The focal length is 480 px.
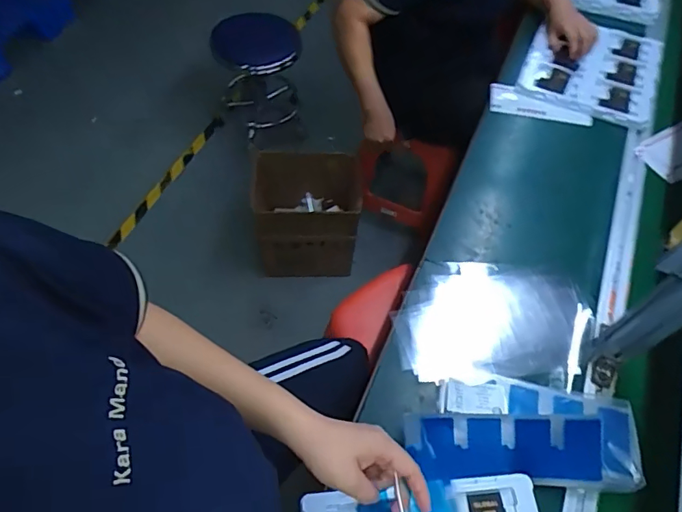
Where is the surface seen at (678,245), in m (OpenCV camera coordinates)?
(0.359, -0.011, 0.516)

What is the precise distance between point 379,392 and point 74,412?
1.793 ft

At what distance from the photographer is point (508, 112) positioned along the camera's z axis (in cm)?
103.9

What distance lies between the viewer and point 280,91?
1.979 metres

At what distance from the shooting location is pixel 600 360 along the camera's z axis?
731mm

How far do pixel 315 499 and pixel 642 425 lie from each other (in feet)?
1.451

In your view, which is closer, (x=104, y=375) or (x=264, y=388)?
(x=104, y=375)

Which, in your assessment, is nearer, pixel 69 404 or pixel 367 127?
pixel 69 404

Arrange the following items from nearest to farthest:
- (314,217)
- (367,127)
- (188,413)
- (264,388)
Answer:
1. (188,413)
2. (264,388)
3. (367,127)
4. (314,217)

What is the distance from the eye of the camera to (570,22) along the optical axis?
3.748 feet

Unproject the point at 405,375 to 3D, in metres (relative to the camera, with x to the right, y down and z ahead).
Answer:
(0.098, 0.181, 0.737)

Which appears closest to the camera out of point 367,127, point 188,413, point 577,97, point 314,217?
point 188,413

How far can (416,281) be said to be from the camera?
830mm

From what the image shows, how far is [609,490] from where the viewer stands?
636 mm

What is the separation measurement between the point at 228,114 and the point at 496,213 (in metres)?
1.366

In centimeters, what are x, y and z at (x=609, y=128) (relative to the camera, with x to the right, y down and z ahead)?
(55.6, -26.4, 100.4)

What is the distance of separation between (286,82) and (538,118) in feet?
3.885

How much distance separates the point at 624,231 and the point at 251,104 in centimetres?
152.5

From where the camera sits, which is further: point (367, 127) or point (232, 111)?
point (232, 111)

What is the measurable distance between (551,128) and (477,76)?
417mm

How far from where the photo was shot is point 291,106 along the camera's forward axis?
2050mm

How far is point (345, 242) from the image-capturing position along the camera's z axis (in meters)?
1.425

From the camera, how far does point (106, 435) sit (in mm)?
243
